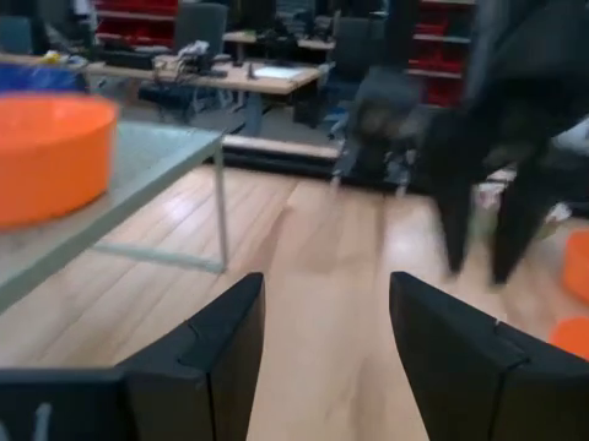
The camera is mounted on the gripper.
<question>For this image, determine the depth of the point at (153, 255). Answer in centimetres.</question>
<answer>46.0 centimetres.</answer>
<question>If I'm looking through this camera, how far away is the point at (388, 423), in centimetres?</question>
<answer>28.5 centimetres.</answer>
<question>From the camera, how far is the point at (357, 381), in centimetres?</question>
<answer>31.6 centimetres.</answer>
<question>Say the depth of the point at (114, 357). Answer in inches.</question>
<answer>12.7 inches.</answer>
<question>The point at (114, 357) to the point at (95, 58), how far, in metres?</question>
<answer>2.512 metres.</answer>
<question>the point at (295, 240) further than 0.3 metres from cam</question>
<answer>Yes.</answer>
